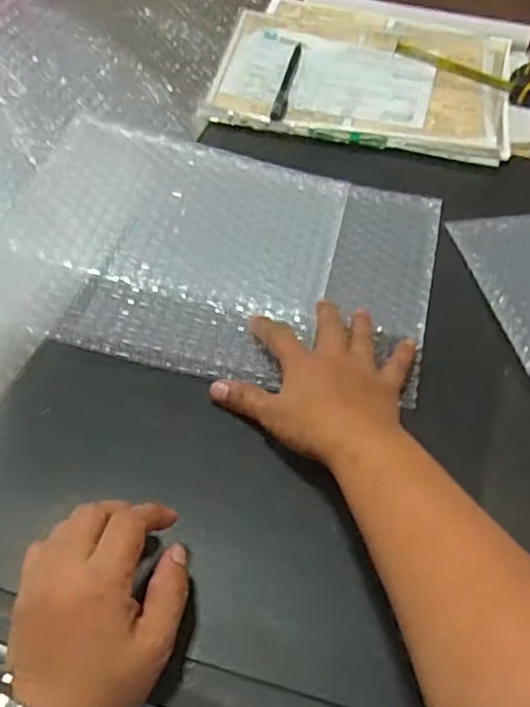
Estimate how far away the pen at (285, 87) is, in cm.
70.6
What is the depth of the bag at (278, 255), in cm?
53.6
